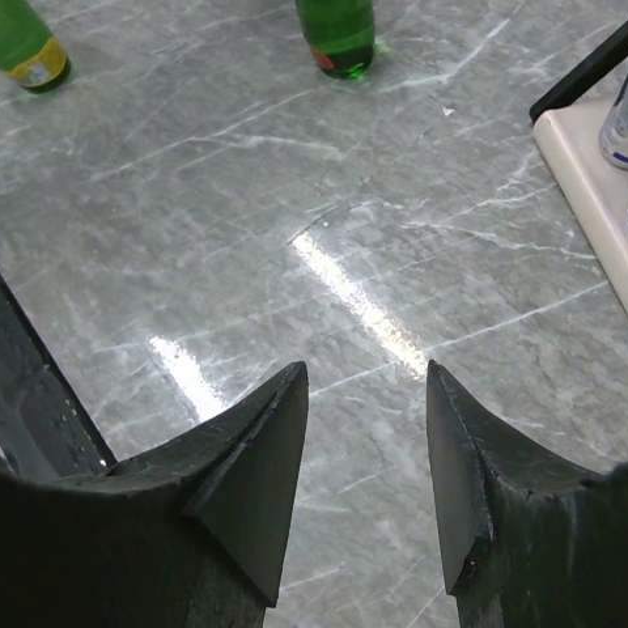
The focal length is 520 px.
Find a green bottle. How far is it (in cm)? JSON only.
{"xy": [339, 26], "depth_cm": 45.2}
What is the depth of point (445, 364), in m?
0.403
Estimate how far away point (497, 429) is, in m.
0.095
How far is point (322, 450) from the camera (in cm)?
39.1
